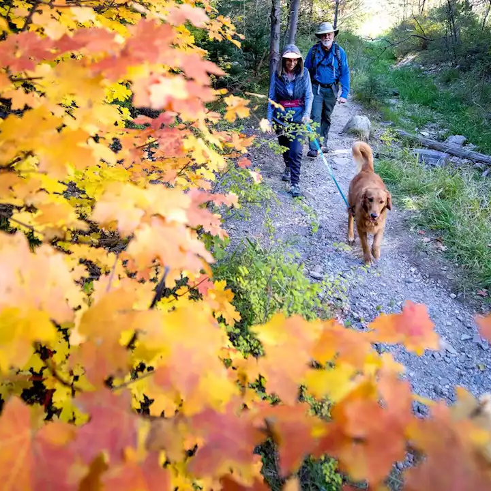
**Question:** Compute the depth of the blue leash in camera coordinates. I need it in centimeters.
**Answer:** 425 centimeters

